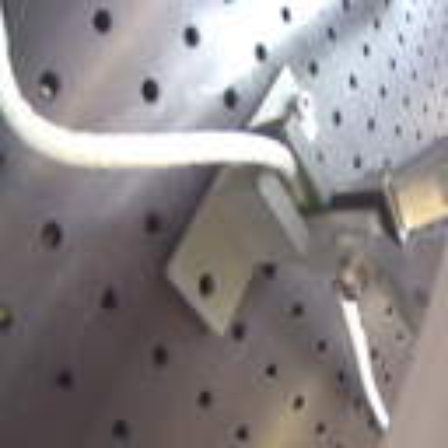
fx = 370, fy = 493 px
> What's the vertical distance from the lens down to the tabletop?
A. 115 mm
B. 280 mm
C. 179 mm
A.
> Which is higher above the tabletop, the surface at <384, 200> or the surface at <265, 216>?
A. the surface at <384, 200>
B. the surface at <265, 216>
A.
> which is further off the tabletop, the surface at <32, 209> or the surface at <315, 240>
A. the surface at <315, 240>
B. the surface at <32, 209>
A.
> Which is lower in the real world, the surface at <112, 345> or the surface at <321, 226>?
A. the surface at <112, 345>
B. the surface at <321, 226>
A.
